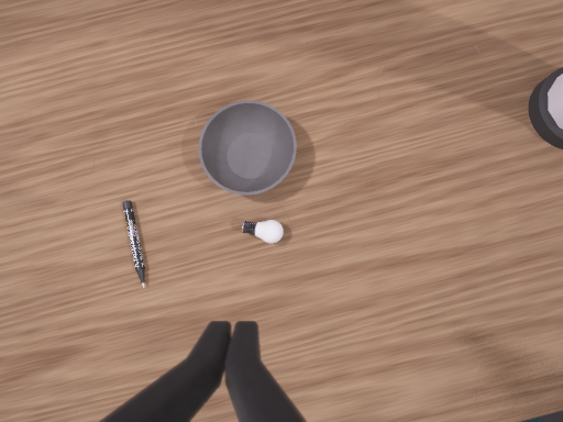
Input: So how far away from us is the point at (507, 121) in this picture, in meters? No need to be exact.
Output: I'd estimate 0.40 meters.
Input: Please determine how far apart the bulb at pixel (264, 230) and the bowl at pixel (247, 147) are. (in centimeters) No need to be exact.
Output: Just about 10 centimeters.
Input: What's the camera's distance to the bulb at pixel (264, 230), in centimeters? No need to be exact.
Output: Somewhere near 36 centimeters.
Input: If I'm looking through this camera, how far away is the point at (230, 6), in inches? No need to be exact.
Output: Roughly 17 inches from the viewpoint.
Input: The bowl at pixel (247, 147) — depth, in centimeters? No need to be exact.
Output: Looks like 40 centimeters.
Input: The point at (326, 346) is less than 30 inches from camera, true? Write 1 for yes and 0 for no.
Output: 1
